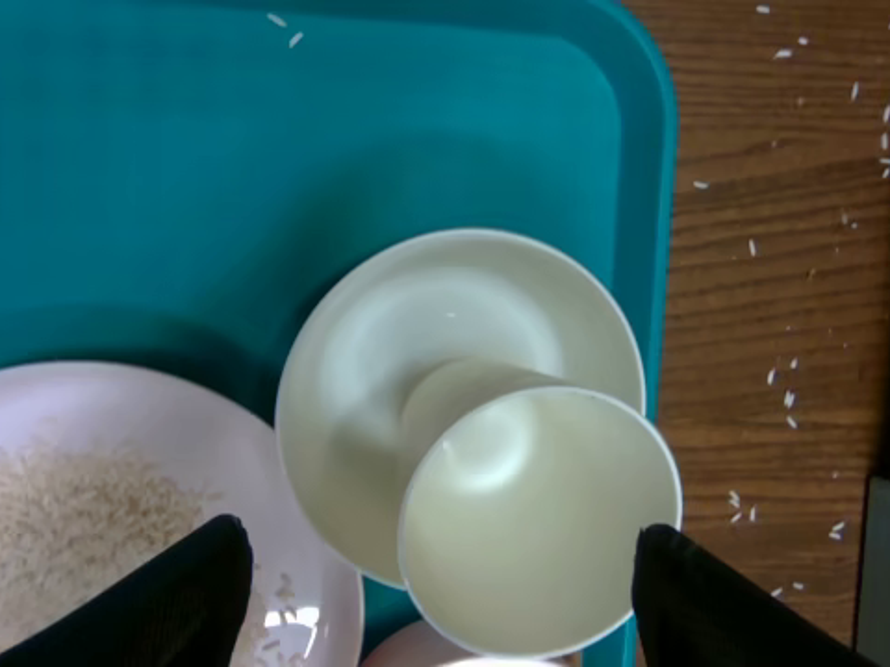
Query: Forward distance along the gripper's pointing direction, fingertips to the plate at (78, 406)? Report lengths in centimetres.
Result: About 10.4 cm
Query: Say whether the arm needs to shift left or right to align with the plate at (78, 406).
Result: Left
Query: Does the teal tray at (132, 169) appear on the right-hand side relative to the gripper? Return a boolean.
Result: False
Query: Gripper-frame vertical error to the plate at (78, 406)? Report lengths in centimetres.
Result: Down by 4.1 cm
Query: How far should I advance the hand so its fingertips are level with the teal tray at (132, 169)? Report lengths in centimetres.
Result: About 13.9 cm
